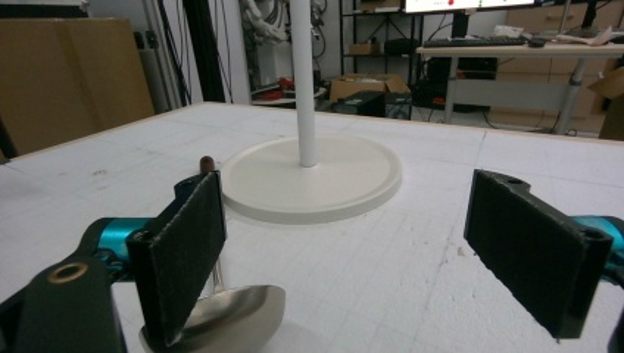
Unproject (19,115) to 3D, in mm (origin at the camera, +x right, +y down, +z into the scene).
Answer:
(-1505, -321, 1639)

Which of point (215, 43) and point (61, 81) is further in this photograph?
point (61, 81)

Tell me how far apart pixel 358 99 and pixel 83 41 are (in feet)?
5.306

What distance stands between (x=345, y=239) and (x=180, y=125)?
1.521ft

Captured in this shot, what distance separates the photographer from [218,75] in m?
1.645

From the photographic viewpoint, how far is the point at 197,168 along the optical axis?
412 millimetres

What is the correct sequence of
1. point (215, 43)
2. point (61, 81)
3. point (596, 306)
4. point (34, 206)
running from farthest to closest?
point (61, 81) > point (215, 43) > point (34, 206) > point (596, 306)

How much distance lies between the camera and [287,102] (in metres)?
3.073

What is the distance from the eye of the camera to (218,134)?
21.11 inches

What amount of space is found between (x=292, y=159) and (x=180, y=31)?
1.490m

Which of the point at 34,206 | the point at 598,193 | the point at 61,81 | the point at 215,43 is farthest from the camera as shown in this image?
the point at 61,81

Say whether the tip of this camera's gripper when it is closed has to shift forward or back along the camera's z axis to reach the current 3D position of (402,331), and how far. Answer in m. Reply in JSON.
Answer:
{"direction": "forward", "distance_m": 0.068}

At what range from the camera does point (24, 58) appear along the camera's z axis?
5.282 feet

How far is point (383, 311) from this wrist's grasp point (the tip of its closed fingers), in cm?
11.5

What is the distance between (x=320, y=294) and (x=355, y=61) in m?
3.514

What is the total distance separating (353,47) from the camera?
3.125 m

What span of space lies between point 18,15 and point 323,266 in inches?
100.87

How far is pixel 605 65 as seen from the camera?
67.75 inches

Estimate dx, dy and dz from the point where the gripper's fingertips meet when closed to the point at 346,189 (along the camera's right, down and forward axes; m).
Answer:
(0.025, 0.003, 0.197)

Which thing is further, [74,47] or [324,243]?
[74,47]

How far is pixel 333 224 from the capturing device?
0.279 metres

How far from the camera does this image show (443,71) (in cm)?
262.3

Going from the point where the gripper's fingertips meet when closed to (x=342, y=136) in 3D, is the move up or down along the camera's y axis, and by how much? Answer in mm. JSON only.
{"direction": "up", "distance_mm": 66}

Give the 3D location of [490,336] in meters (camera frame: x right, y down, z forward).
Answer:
(0.099, 0.087, 0.174)

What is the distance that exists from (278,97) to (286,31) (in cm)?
61.7

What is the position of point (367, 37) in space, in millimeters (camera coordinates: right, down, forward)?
(578, -1444, 3283)

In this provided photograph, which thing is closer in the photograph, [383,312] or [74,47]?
[383,312]
